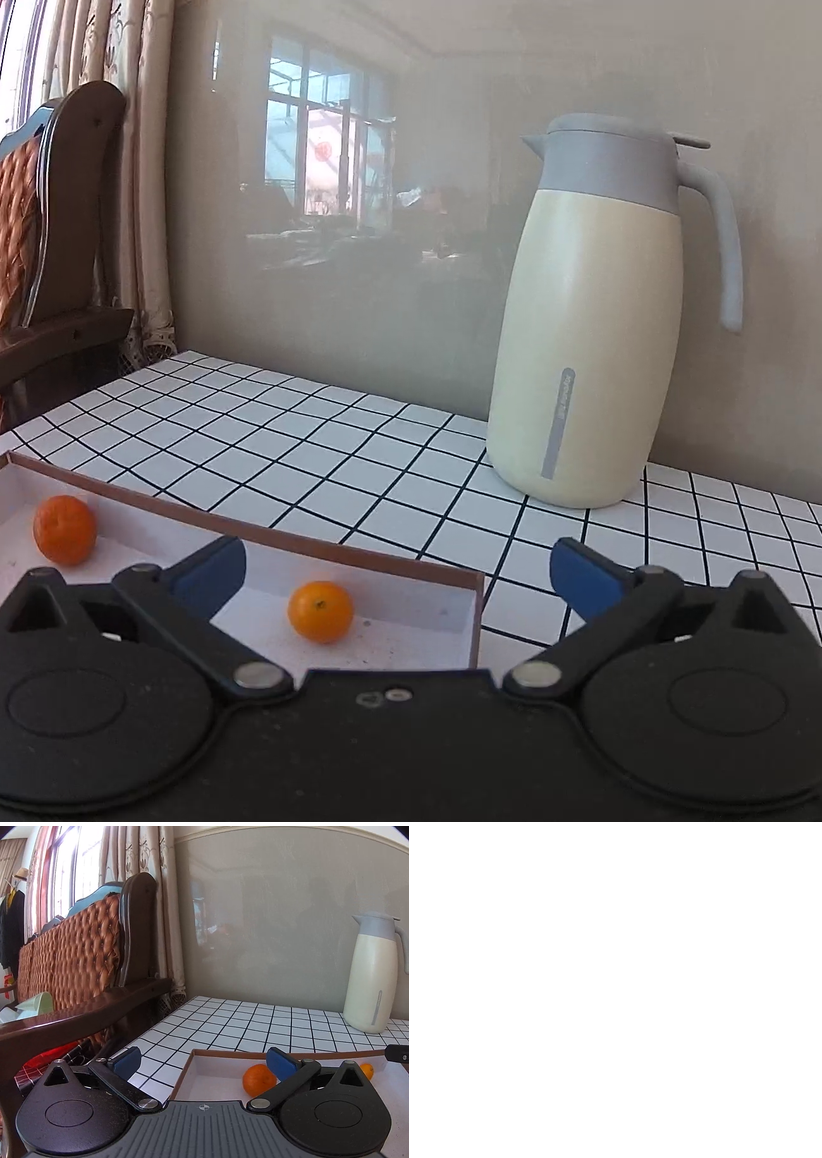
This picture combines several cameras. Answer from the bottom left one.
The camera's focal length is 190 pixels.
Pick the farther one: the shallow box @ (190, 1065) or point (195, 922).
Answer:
point (195, 922)
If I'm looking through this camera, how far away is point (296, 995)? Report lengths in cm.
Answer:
50.5 cm
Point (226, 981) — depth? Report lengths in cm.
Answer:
58.8 cm
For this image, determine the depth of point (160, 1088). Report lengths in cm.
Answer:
24.3 cm
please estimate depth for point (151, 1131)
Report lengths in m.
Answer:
0.046 m
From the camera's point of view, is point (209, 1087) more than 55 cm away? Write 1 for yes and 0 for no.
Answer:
0
